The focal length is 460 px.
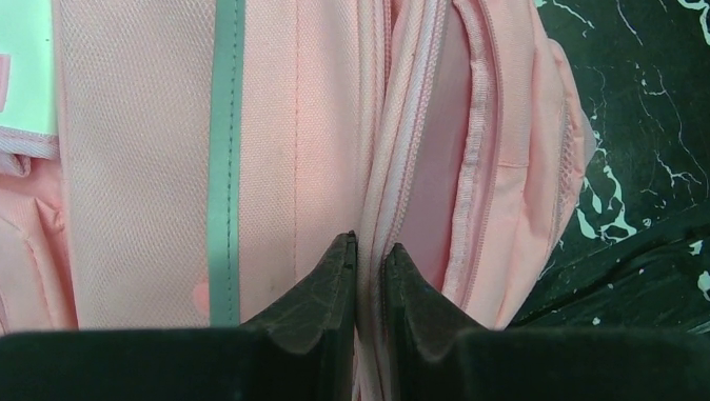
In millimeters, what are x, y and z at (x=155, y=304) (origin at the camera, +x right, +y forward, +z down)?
(-87, 203, 46)

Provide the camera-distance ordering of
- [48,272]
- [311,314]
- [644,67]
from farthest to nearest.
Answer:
1. [644,67]
2. [48,272]
3. [311,314]

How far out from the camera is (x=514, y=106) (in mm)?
222

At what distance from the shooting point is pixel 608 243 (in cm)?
34.1

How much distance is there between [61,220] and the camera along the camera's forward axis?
210 millimetres

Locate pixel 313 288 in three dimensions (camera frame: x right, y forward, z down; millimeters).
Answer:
(-9, 99, 19)

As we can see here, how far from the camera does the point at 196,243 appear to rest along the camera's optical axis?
0.199m

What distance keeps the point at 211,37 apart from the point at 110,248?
10.0 centimetres

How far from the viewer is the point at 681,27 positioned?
1.051 feet

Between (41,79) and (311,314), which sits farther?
(41,79)

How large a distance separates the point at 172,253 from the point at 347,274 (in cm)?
11.7

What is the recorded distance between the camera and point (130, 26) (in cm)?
18.7

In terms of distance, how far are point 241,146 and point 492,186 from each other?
11.9 cm

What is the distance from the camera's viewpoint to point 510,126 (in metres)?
0.223

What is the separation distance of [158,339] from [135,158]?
0.590 feet

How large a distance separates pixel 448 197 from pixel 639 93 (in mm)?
218

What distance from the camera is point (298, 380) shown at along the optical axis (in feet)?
0.159

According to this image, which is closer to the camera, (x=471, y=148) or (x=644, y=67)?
(x=471, y=148)

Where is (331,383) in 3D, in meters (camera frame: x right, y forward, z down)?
(-0.004, 0.073, 0.029)

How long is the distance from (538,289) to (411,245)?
19.2 centimetres

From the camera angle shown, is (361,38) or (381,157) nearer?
(381,157)

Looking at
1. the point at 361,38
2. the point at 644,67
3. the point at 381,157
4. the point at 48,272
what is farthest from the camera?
the point at 644,67

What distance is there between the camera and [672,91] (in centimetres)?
32.6
